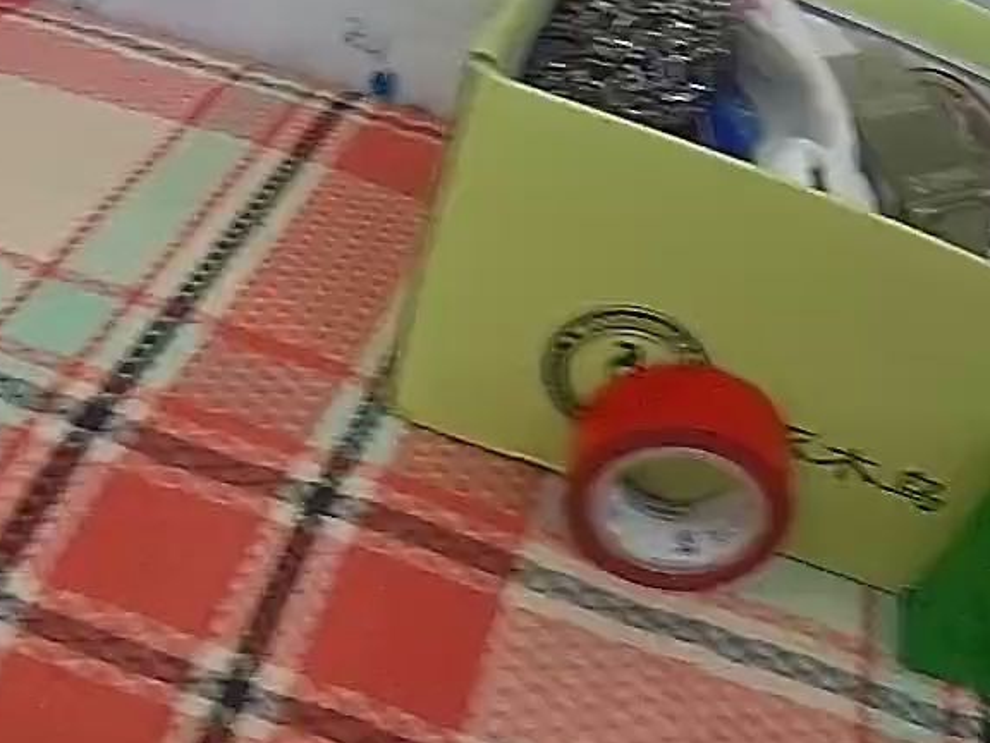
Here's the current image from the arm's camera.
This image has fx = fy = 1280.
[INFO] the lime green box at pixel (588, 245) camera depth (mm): 234
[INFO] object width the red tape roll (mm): 43
